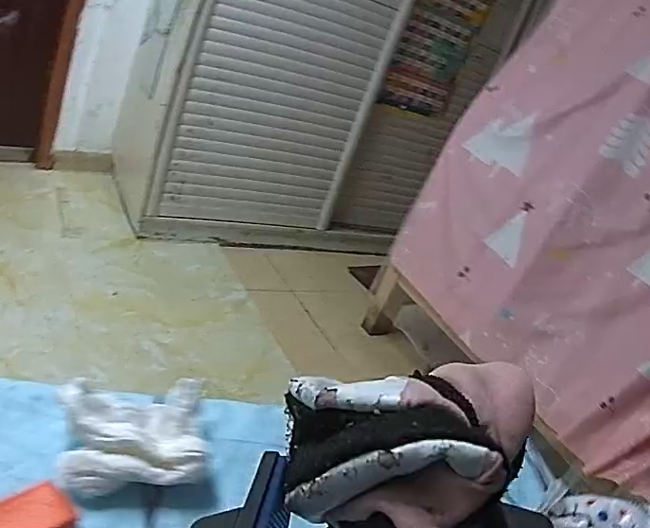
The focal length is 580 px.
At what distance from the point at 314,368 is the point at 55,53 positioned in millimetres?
1663

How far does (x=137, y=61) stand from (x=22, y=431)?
86.28 inches

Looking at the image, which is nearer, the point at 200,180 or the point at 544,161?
the point at 544,161

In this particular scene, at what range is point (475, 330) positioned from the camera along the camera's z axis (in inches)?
62.37

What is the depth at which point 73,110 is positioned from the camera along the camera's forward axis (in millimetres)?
2281

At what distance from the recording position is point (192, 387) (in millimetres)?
308

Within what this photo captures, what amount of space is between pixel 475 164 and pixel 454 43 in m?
0.86

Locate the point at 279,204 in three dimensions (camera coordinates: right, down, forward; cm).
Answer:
(-17.8, -23.1, 226.3)

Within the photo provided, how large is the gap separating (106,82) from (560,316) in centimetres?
198.5

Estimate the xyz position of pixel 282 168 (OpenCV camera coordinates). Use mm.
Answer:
(-162, -360, 2183)

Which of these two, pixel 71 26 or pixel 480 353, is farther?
pixel 71 26

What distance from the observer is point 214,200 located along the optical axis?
212.2 centimetres

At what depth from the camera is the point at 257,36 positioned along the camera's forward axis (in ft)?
6.05

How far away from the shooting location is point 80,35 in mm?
2118

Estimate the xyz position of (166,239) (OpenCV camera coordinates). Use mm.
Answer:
(-588, -96, 2102)

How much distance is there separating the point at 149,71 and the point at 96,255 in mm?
703

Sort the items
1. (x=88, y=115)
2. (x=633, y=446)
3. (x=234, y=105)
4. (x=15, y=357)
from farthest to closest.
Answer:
(x=88, y=115) → (x=234, y=105) → (x=15, y=357) → (x=633, y=446)

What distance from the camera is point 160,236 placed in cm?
209.7

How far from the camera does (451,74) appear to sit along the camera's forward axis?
2.34 metres

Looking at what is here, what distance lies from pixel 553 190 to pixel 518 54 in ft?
1.58

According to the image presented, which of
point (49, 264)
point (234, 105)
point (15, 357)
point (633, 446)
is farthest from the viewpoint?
point (234, 105)

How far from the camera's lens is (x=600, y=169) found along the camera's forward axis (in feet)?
4.56
